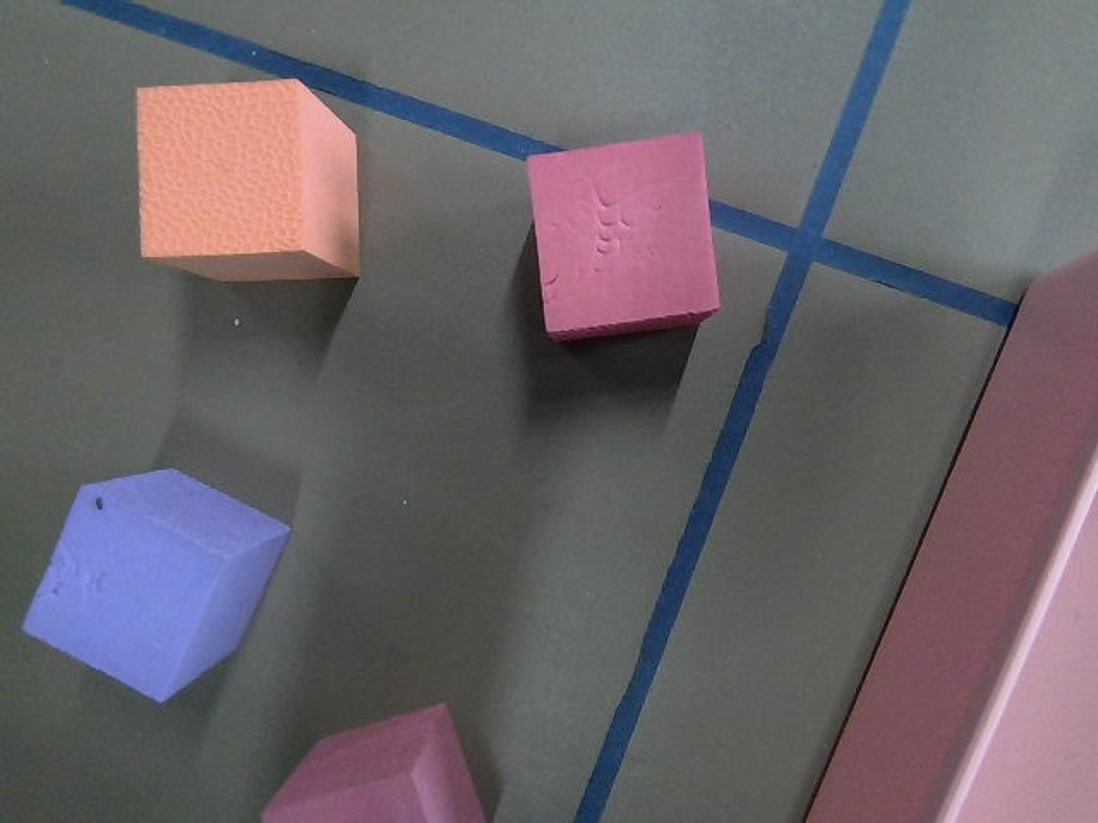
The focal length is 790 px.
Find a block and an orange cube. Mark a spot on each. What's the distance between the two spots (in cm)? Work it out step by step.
Block: at (162, 564), depth ≈ 28.5 cm
Orange cube: at (246, 163), depth ≈ 27.8 cm
Difference across the image ≈ 14.6 cm
Depth difference = 28.5 - 27.8 = 0.7 cm
Total distance = sqrt(difference across the image^2 + depth difference^2) = sqrt(14.6^2 + 0.7^2) = 14.6 cm
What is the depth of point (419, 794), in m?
0.28
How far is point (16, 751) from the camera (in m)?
0.35
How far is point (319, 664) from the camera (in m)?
0.34
